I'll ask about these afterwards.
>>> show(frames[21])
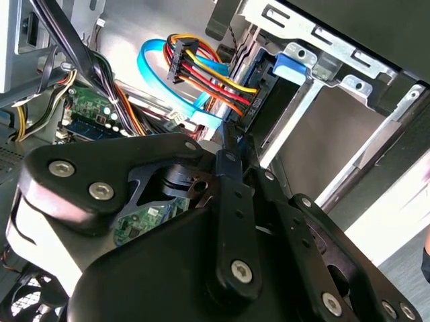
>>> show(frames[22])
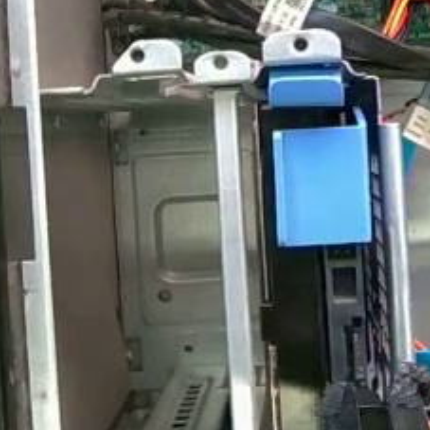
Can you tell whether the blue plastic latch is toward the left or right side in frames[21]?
right

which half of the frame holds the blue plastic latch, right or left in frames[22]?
right

